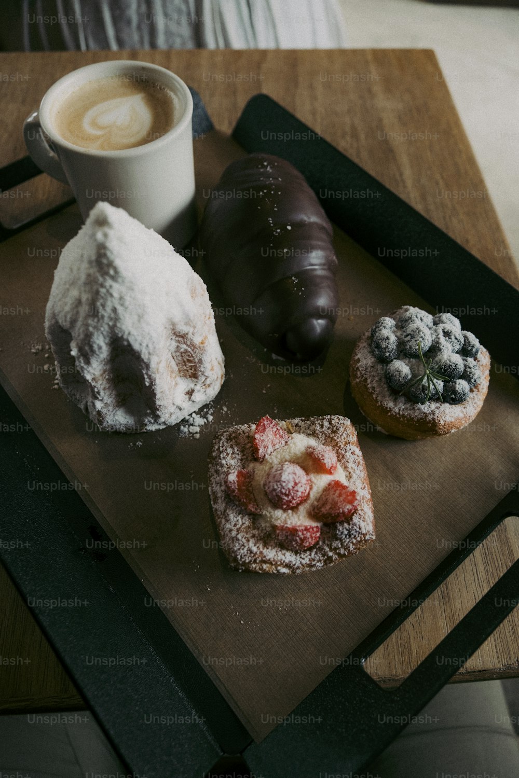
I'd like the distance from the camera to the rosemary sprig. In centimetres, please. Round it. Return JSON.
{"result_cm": 43}
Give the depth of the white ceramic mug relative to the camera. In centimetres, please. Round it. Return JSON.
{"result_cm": 44}
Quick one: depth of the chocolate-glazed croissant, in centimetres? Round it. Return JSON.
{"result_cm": 46}
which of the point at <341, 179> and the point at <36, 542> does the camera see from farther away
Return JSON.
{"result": "point at <341, 179>"}
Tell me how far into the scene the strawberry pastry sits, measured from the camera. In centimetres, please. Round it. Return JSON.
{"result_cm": 40}
